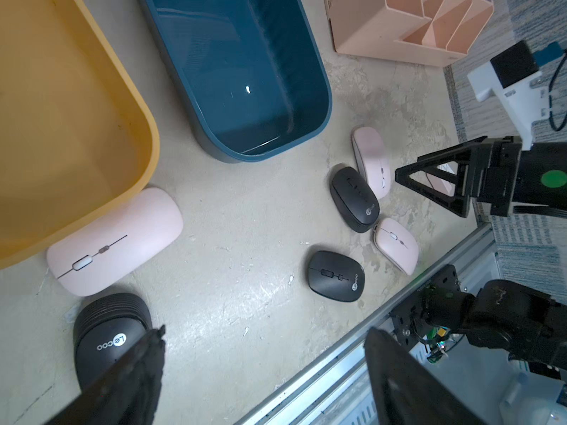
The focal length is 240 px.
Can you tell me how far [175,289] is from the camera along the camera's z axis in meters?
0.24

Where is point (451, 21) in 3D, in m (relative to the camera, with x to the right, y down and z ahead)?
(0.307, -0.328, 0.444)

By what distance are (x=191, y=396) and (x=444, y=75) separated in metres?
0.74

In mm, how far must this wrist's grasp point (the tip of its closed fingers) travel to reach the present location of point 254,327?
207

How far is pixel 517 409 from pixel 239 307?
727 mm

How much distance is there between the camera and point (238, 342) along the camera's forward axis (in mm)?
274

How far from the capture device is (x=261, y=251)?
0.961 ft

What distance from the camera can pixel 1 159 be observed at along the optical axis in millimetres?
180

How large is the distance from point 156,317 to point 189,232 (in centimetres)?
8.5

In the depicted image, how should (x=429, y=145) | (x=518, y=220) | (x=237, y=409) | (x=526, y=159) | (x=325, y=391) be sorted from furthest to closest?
(x=518, y=220) → (x=429, y=145) → (x=325, y=391) → (x=237, y=409) → (x=526, y=159)

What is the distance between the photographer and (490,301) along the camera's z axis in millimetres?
370

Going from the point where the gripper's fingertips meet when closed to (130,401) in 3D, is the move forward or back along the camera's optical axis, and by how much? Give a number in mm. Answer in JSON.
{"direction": "back", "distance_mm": 27}

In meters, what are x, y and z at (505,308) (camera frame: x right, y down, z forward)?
(0.308, 0.124, 0.350)

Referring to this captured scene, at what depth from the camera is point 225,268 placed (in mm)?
270

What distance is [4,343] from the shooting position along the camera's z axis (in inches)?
7.04

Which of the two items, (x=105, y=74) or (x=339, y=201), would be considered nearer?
(x=105, y=74)

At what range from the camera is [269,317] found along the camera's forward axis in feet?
0.97

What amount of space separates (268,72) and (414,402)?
0.33 m

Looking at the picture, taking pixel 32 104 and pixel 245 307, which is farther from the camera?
pixel 245 307

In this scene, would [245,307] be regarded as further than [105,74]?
Yes

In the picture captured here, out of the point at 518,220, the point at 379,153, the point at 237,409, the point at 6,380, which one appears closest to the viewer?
the point at 6,380

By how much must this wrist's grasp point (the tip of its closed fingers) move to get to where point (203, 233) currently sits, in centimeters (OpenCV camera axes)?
(-8.5, -2.7, 16.3)

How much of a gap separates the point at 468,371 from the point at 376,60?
60.4 centimetres

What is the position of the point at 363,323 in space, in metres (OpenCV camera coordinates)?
(0.122, 0.160, 0.376)

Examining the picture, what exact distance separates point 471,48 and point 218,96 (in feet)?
2.00

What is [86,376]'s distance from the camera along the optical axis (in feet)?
0.61

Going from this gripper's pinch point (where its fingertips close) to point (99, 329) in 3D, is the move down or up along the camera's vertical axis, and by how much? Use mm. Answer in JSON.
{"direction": "down", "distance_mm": 42}
